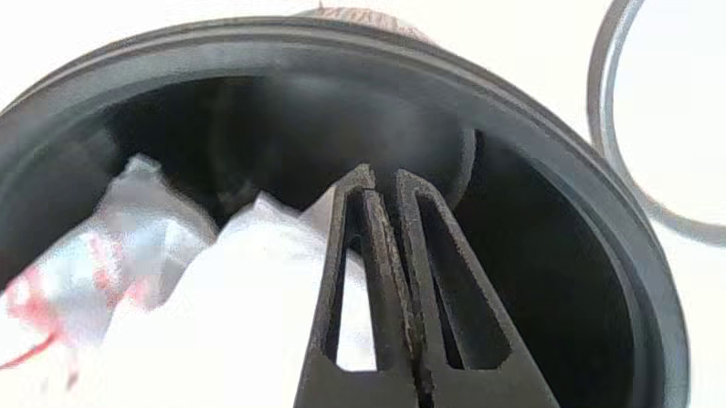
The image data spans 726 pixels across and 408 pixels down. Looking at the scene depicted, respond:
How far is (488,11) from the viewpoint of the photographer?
14.61 inches

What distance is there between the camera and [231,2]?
37.3 centimetres

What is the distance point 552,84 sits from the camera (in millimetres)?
390

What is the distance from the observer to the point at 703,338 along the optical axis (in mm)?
480

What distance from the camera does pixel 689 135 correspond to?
40.5cm

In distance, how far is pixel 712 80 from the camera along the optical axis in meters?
0.387

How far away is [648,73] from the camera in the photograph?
38.6 centimetres

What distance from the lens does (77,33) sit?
0.382 m

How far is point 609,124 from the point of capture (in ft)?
1.321
